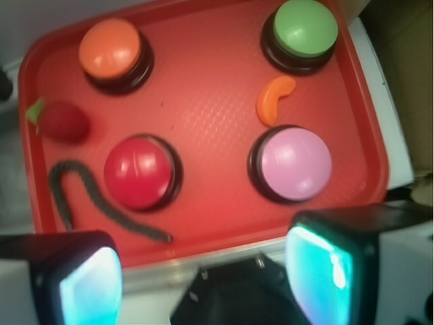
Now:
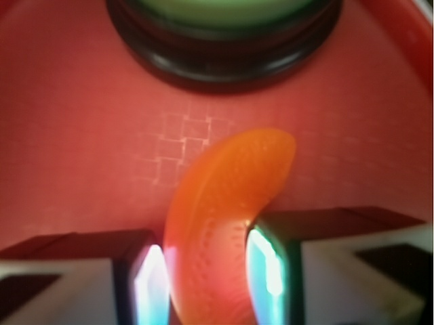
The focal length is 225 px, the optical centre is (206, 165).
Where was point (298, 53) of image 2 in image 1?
[310, 68]
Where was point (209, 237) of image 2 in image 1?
[264, 102]
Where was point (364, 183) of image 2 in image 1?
[311, 114]
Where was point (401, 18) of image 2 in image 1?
[348, 71]
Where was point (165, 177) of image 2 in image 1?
[255, 87]
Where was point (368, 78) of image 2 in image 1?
[328, 86]
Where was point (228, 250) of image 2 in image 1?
[267, 108]
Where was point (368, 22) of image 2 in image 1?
[338, 69]
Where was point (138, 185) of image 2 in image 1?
[246, 85]
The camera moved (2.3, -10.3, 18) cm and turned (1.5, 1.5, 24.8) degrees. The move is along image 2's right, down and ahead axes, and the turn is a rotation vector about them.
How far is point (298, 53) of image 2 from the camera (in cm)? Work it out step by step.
Match in image 1: (310, 68)
Lens distortion: small
With the camera's turn undone = (310, 68) rotated by (-1.5, -1.5, -24.8) degrees = (254, 43)
Shift in x = 254 - 298 = -44 px
Pixels from centre = 254 - 206 = 48 px
Depth = (focal length * move right - pixels from centre * move ahead) / shift = (225 * 2.3 - 48 * 18) / (-44) = (517.5 - 864) / (-44) = -346.5 / (-44) = 7.9 cm
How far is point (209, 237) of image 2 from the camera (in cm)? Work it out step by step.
Match in image 1: (264, 102)
Lens distortion: small
With the camera's turn undone = (264, 102) rotated by (-1.5, -1.5, -24.8) degrees = (227, 91)
Shift in y = 91 - 237 = -146 px
Pixels from centre = 91 - 165 = -74 px
Depth = (focal length * move down - pixels from centre * move ahead) / shift = (225 * (-10.3) - (-74) * 18) / (-146) = (-2317.5 - (-1332)) / (-146) = -985.5 / (-146) = 6.8 cm
